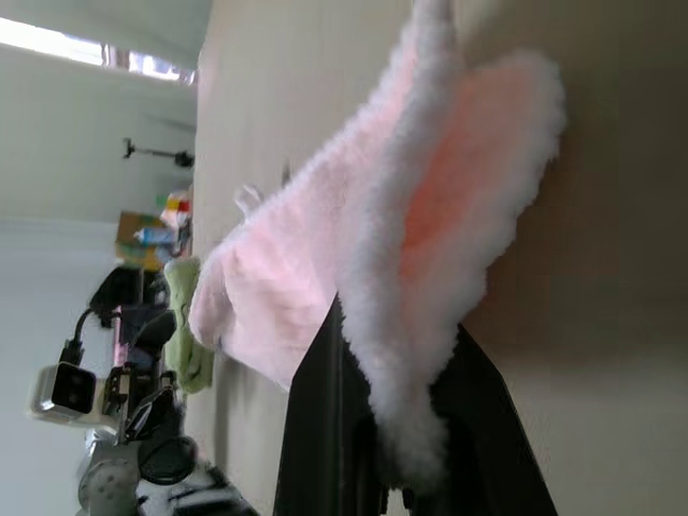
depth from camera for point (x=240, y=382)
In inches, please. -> Approximately 15.5 inches.
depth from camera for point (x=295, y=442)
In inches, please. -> Approximately 2.3 inches.
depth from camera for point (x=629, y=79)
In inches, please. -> Approximately 3.4 inches.
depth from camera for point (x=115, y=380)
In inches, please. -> Approximately 15.3 inches.
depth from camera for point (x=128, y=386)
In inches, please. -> Approximately 15.2 inches.
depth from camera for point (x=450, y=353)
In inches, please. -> Approximately 2.5 inches.
